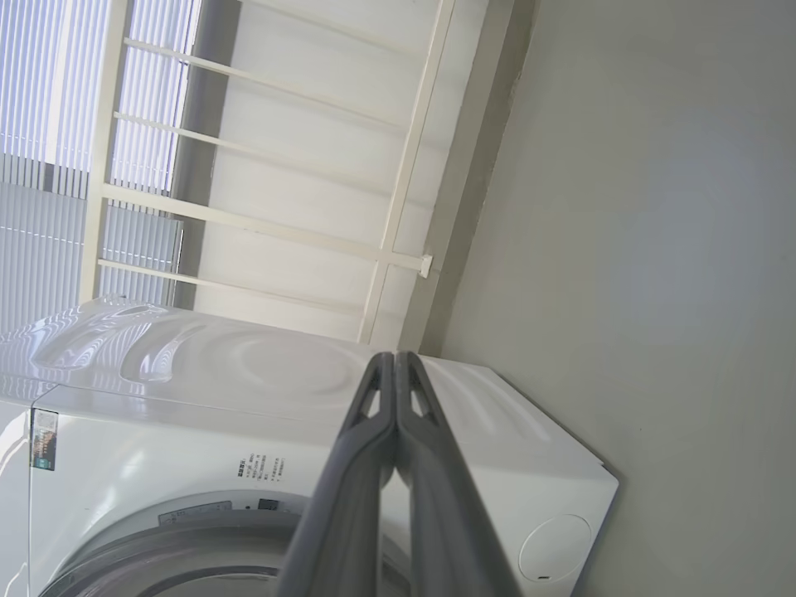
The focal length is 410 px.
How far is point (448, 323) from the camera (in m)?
1.189
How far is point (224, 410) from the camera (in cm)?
45.3
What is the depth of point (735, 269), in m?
0.439
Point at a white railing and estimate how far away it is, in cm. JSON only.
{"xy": [104, 191], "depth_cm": 107.5}
